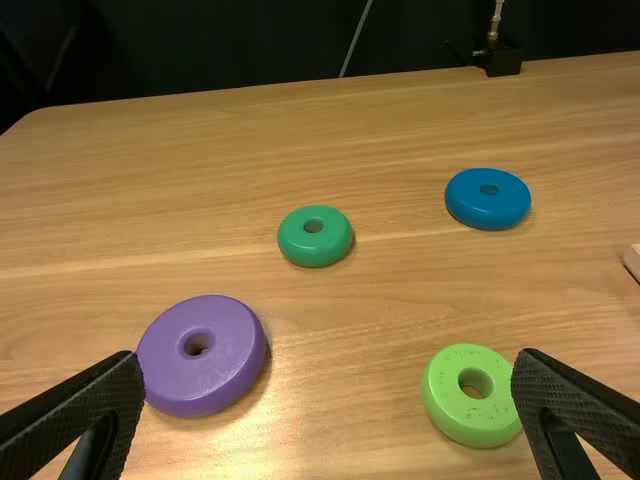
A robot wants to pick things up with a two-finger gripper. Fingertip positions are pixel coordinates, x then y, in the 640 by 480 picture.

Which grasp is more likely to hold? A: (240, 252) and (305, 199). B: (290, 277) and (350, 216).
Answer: B

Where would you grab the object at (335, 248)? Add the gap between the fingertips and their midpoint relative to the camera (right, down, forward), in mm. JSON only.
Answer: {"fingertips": [[264, 247], [365, 235]], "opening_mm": 80, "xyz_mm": [-6, 3, 308]}

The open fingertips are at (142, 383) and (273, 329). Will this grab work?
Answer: Yes

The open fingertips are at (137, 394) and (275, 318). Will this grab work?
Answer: Yes

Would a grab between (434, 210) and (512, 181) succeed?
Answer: Yes

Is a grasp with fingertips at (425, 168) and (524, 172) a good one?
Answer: No

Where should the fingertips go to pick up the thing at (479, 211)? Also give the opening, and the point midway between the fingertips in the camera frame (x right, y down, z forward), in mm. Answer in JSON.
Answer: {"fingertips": [[432, 194], [542, 215]], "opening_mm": 88, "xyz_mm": [135, -28, 327]}

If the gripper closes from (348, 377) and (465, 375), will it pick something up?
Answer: No

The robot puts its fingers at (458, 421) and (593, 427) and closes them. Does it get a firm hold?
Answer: No

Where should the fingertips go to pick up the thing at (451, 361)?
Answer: [[403, 372], [538, 436]]

